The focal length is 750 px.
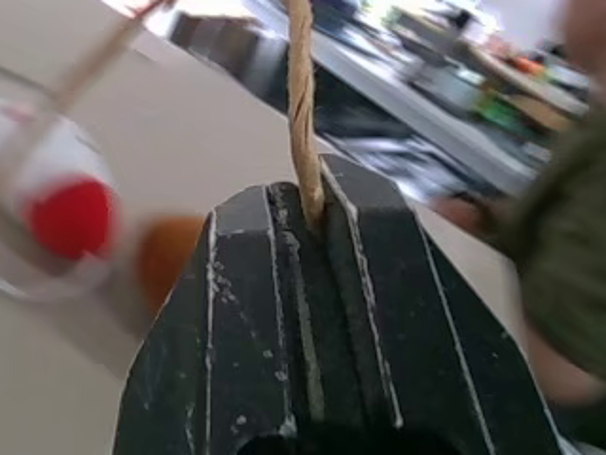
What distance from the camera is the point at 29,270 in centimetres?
31.7

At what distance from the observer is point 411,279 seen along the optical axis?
7.0 cm

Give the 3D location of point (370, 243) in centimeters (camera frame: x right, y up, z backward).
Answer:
(0.6, -0.1, -7.2)

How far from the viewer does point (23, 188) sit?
320mm

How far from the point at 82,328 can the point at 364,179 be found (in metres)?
0.244

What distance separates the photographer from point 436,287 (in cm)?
7.0

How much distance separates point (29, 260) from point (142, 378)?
27.7 cm

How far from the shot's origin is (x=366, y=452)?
0.061 metres

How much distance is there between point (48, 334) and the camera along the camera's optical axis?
29.1 cm

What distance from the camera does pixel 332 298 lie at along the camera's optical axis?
0.231ft

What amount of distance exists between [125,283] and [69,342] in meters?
0.060

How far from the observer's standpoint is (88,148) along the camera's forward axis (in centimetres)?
34.7

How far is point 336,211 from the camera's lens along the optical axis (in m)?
0.078

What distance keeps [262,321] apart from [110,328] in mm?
262

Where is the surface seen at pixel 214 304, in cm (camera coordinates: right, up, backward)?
(-0.8, -0.7, -6.7)

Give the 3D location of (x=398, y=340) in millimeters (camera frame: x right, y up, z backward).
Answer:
(8, -9, -64)
